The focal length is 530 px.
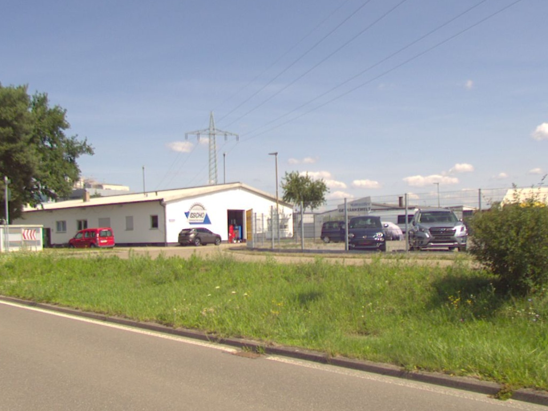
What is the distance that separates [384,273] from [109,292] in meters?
5.76

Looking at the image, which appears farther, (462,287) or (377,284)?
(377,284)

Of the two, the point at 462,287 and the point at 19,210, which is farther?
the point at 19,210

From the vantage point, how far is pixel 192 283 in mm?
10589

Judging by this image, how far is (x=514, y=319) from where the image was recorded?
22.4 feet

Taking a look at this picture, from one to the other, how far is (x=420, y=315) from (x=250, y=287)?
10.7 ft

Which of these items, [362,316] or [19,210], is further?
[19,210]

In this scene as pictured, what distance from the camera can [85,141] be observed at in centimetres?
4604

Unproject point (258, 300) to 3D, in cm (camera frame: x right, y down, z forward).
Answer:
(-25, 150, 853)

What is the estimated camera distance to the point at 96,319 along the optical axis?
9.55m

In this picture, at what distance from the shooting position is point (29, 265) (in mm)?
16367

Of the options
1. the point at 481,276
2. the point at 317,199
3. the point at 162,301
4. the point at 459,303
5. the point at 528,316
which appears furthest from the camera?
the point at 317,199

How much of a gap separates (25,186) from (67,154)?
759 centimetres

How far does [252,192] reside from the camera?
56818mm

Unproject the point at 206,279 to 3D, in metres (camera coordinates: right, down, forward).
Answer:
(-1.40, 1.48, 10.77)

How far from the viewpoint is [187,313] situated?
845cm

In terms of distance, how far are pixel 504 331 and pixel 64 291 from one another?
31.1ft

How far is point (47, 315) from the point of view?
10.1 meters

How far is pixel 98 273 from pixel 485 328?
9.73 meters

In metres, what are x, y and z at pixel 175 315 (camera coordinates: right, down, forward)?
(-1.63, 1.76, 8.60)

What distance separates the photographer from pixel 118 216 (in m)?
50.5

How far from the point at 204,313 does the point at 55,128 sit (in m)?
40.4

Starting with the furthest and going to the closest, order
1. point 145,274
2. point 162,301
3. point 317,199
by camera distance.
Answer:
point 317,199 → point 145,274 → point 162,301
